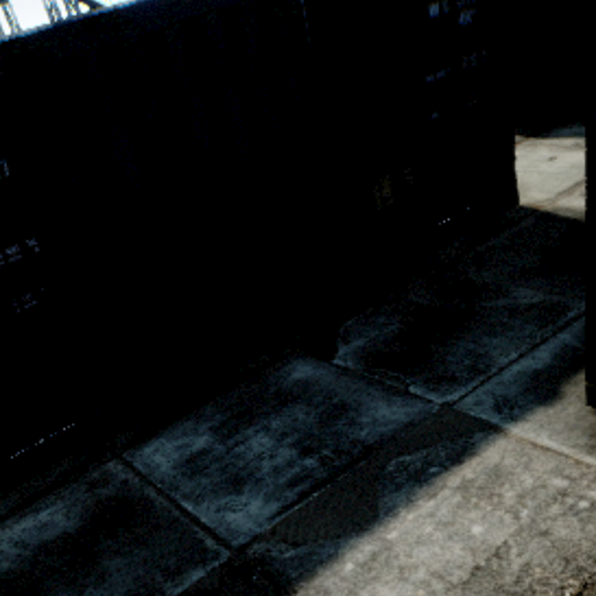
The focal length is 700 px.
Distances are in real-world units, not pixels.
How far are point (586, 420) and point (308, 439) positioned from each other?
2.00 meters

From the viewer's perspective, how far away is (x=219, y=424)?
5848mm

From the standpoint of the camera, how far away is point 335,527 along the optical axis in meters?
4.31

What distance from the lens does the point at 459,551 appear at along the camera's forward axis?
387 cm

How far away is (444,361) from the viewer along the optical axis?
594 cm

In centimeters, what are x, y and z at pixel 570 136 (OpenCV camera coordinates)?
(402, -222, 1112)

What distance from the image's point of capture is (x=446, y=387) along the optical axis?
556 cm

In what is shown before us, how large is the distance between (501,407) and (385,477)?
3.58ft

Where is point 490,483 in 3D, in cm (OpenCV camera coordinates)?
(125, 121, 436)

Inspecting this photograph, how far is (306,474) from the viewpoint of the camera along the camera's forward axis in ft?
16.1

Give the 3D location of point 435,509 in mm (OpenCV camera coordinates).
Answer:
(877, 1350, 4247)

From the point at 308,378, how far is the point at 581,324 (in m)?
2.35

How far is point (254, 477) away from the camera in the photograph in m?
5.03

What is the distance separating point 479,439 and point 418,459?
0.45 metres

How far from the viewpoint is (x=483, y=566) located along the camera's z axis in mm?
3717

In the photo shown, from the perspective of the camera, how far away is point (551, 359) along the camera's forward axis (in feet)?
18.3
